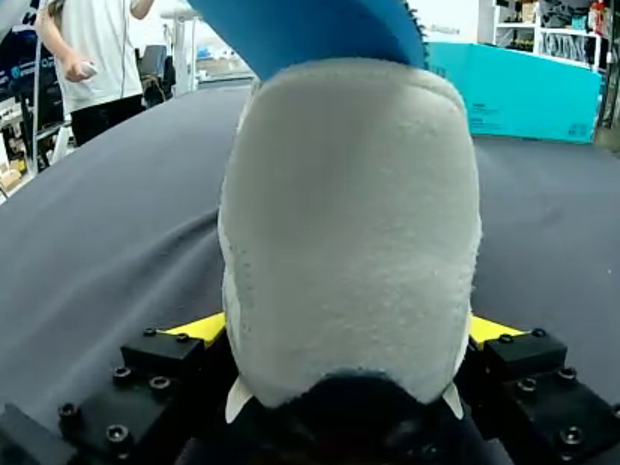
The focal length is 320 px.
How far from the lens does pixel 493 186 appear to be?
0.267 meters

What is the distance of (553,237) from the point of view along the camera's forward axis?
0.192 m

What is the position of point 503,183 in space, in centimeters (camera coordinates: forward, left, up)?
(27.0, -19.3, 4.6)

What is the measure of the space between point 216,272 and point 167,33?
226.4 centimetres

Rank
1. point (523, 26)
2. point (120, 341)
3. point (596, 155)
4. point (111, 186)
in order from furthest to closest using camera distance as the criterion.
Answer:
point (523, 26)
point (596, 155)
point (111, 186)
point (120, 341)

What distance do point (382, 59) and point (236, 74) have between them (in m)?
1.516

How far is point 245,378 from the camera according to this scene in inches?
2.93

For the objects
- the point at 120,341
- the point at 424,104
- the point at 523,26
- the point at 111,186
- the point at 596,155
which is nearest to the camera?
the point at 424,104

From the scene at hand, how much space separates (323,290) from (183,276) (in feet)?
0.476

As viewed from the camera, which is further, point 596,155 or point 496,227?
point 596,155

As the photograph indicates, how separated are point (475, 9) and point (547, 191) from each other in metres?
5.031

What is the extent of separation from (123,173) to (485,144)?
1.548 ft

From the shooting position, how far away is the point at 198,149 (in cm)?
37.9

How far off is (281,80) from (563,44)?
12.964 ft

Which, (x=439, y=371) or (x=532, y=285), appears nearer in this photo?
(x=439, y=371)

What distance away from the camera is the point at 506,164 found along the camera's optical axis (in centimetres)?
31.2

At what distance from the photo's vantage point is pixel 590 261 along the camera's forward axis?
0.162 m

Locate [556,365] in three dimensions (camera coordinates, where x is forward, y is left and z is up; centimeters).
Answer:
(6.1, -6.5, -3.9)

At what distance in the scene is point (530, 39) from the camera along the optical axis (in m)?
2.933

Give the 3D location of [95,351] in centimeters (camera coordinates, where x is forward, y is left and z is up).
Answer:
(13.0, 11.5, -6.5)

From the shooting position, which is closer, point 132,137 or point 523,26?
point 132,137

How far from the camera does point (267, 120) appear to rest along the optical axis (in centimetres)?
5.9

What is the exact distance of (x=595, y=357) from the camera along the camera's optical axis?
10.3 centimetres
